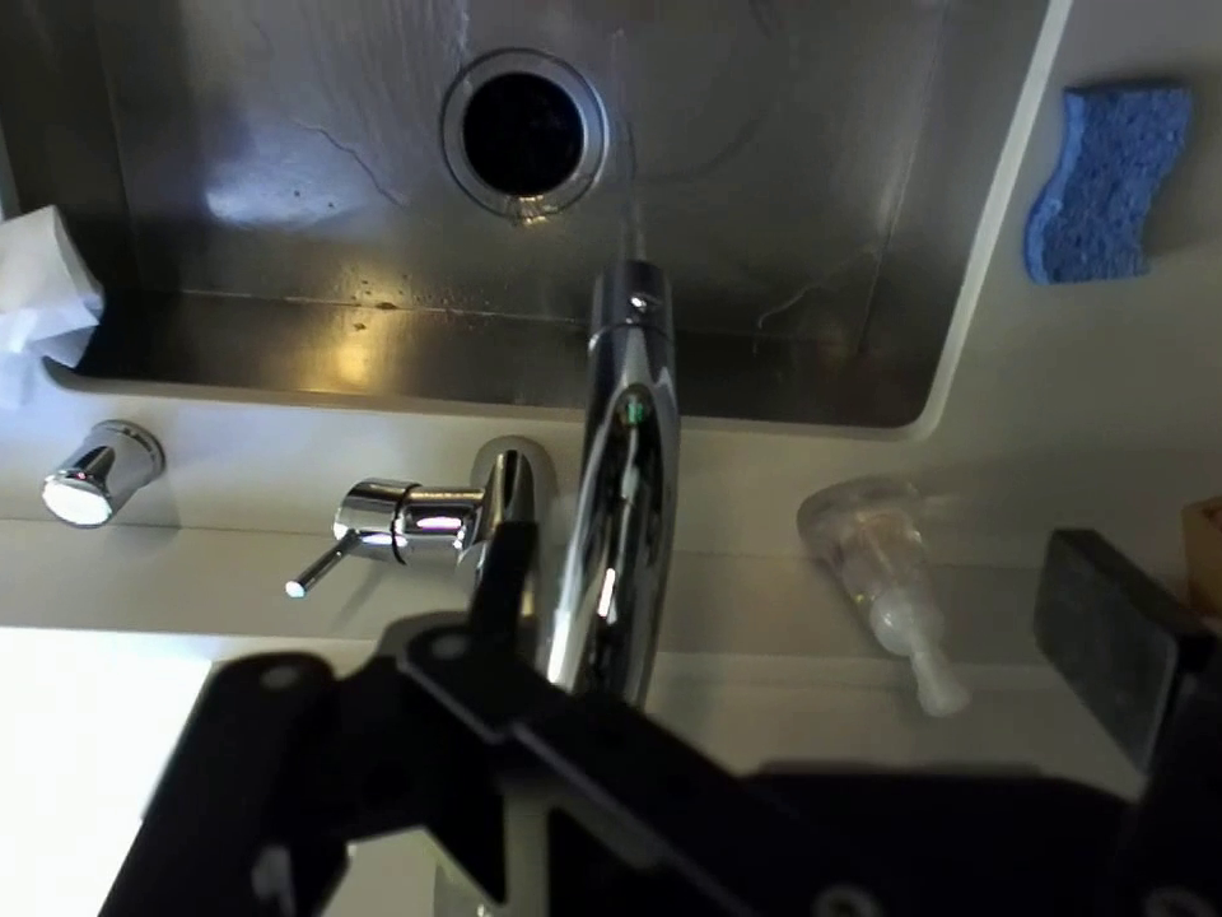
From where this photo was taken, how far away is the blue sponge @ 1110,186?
52 cm
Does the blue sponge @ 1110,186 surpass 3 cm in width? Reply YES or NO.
YES
